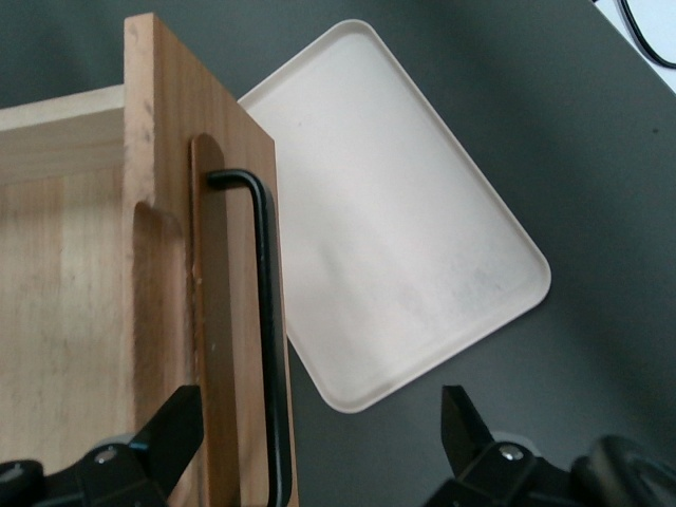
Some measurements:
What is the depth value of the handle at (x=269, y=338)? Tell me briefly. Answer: The depth is 17.8 centimeters.
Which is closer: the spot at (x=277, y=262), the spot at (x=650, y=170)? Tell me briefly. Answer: Looks like the spot at (x=277, y=262).
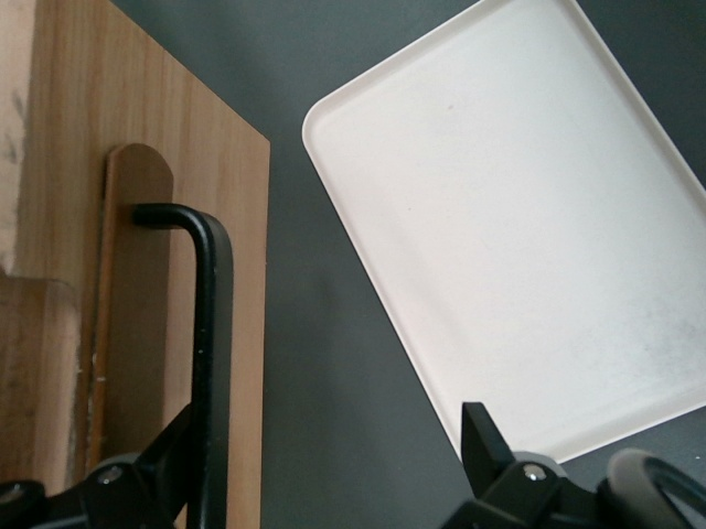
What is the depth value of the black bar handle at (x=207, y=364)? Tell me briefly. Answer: The depth is 12.5 centimeters.
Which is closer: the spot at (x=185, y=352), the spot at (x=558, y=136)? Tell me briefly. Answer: Looks like the spot at (x=185, y=352).
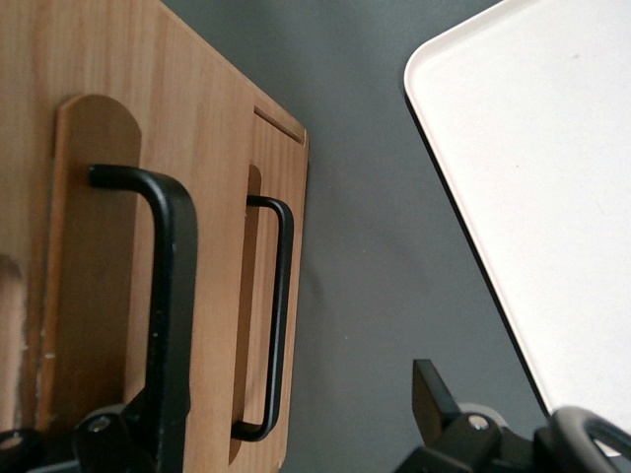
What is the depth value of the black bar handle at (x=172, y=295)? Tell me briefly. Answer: The depth is 11.3 centimeters.
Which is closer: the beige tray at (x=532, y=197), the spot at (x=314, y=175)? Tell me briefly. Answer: Looks like the beige tray at (x=532, y=197).
